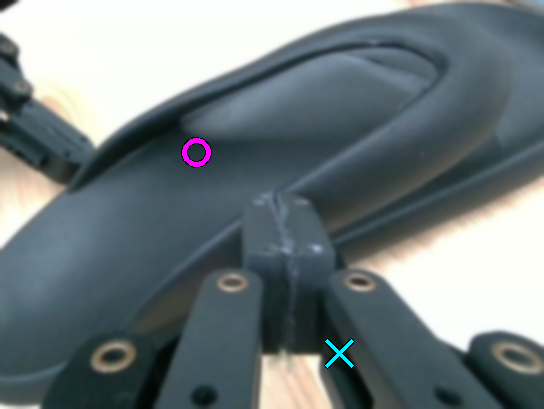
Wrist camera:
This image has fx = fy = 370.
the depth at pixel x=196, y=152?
Approximately 16.2 cm
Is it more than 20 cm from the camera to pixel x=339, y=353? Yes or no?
No
